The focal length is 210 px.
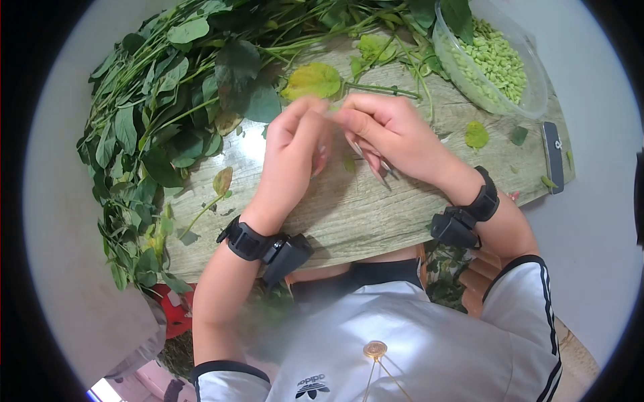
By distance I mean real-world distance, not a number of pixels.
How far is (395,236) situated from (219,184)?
0.807 ft

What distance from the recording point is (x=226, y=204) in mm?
255

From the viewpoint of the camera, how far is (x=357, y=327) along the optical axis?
10.09 inches

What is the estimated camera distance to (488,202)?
18.8 centimetres

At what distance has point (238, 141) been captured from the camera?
0.250 metres

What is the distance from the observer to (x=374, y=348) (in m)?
0.212

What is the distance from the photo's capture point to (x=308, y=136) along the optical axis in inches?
6.41

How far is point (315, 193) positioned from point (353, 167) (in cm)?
5.6

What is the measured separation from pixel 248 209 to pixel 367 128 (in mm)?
139

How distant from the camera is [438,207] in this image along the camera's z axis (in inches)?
9.78

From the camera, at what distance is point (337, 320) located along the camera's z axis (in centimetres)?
27.8

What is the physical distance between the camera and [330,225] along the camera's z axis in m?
0.254

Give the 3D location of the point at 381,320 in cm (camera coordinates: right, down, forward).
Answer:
(6.7, 17.9, 26.2)

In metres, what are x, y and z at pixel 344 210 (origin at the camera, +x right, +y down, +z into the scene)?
(0.009, 0.014, 0.252)

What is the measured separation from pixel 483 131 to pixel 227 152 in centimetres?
37.0

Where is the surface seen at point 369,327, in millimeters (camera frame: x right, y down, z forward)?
(47, 182, 251)
